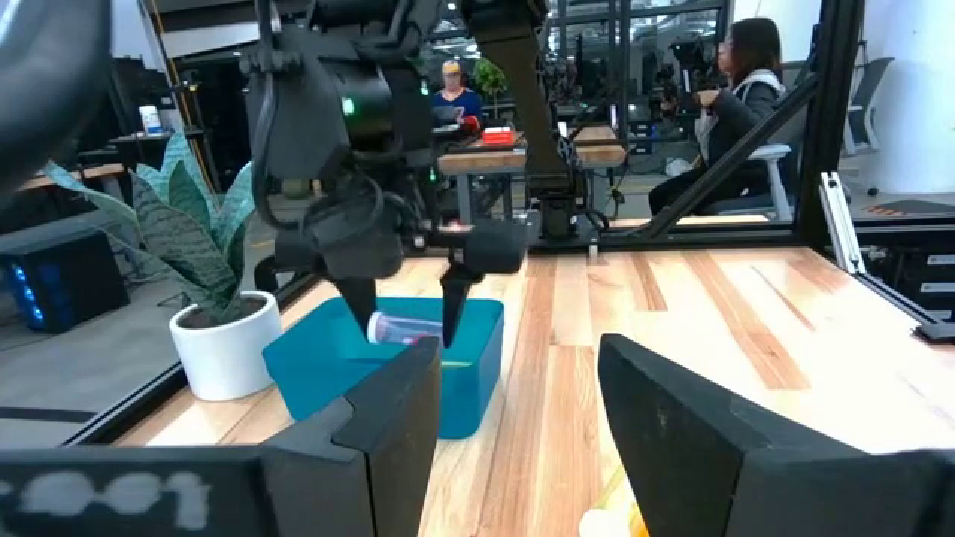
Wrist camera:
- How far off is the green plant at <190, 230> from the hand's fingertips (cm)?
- Around 37.7 centimetres
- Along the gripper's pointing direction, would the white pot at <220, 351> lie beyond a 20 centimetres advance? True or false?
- True
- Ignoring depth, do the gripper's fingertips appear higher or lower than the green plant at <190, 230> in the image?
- Lower
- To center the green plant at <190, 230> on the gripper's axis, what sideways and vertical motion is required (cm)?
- Left 24.7 centimetres; down 4.5 centimetres
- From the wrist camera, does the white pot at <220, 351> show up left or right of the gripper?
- Left
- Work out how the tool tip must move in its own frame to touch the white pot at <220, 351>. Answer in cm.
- Left 24.8 centimetres; down 16.0 centimetres; forward 28.9 centimetres
